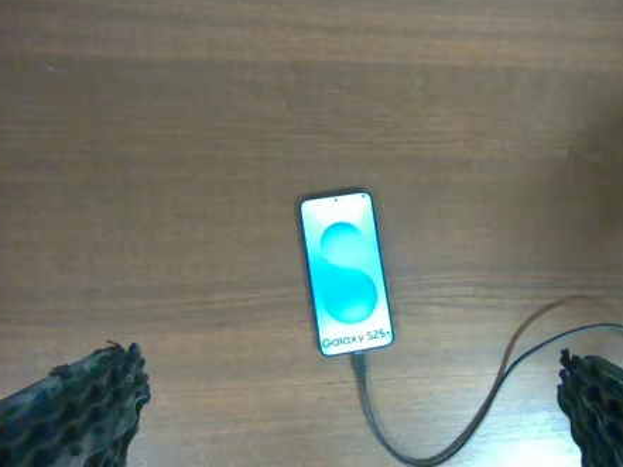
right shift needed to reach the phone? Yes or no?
No
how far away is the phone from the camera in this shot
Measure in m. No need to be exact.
0.46
